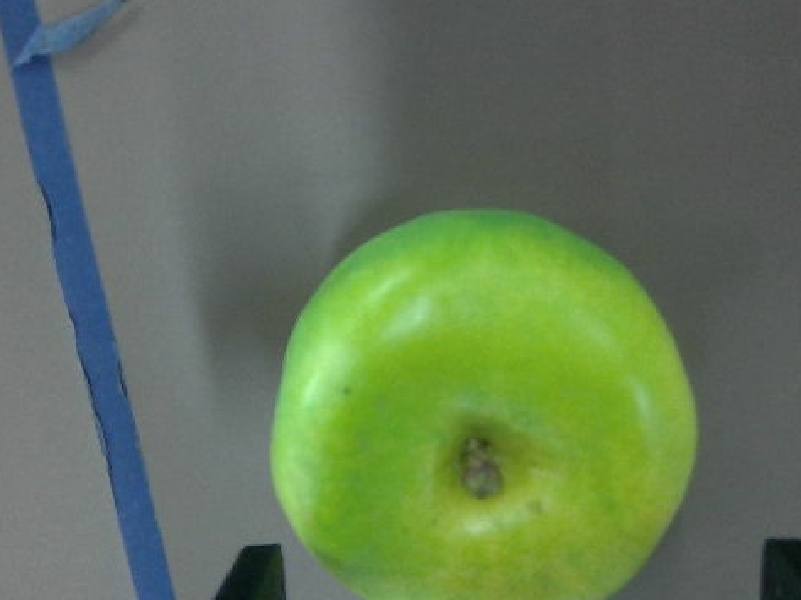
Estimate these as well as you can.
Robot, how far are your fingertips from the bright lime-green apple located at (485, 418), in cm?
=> ~3.5 centimetres.
